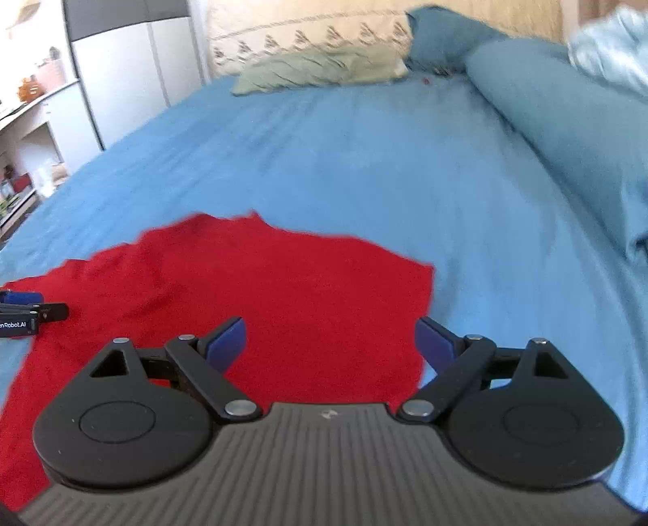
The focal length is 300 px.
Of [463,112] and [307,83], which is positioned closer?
[463,112]

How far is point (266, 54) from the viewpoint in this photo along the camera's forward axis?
3.618ft

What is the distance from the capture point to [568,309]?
0.21 m

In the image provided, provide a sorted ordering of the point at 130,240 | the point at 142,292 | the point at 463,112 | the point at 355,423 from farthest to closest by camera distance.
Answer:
the point at 463,112 → the point at 130,240 → the point at 142,292 → the point at 355,423

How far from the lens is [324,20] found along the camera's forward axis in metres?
1.01

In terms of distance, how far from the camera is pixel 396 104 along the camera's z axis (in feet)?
2.16

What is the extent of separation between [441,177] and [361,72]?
83.4 centimetres

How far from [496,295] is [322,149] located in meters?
0.38

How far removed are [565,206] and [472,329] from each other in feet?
0.86

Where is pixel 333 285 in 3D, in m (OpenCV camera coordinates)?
(0.002, 0.022, 0.266)

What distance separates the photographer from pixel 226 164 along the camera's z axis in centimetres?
51.6

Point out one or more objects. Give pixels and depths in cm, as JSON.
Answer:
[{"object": "bedsheet", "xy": [364, 161], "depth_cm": 44.8}]

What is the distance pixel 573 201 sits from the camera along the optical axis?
324 millimetres

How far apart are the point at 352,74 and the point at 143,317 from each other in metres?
0.96

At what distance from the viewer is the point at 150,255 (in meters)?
0.33

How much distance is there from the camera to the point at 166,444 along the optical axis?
0.142ft

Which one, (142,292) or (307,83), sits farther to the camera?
(307,83)

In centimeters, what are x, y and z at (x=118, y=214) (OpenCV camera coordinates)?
(-37.8, -8.0, 43.9)
